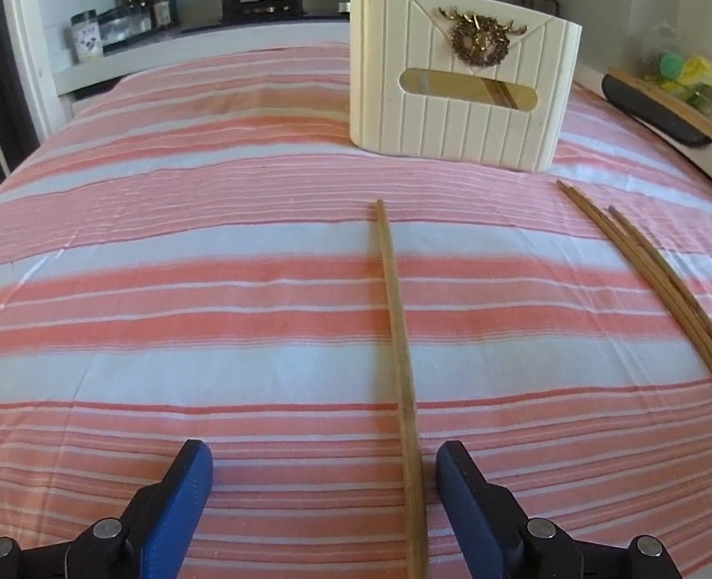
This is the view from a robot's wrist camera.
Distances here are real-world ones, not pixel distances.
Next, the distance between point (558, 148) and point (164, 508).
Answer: 15.4 inches.
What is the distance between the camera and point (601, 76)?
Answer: 22.8 inches.
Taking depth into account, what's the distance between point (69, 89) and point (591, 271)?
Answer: 34.1 inches.
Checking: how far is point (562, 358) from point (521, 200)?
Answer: 5.1 inches.
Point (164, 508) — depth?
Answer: 2.8 inches.
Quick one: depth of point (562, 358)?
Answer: 5.9 inches.
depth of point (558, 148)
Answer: 12.8 inches.
